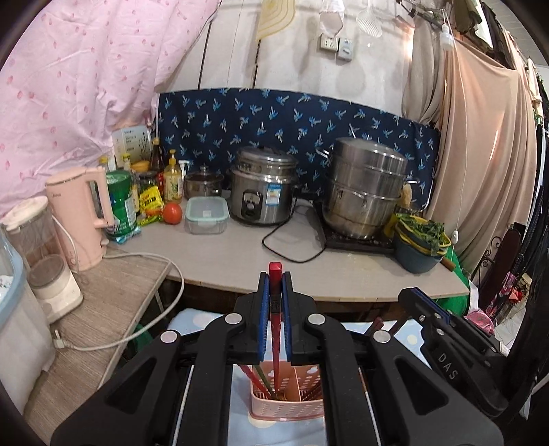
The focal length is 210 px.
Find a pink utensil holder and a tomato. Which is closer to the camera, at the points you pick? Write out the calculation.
Pink utensil holder: pixel (296, 381), depth ≈ 23.2 cm
Tomato: pixel (172, 214), depth ≈ 68.0 cm
Depths: 23.2 < 68.0
Closer to the camera: pink utensil holder
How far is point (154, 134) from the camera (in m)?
0.891
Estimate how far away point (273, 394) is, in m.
0.237
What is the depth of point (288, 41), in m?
0.760
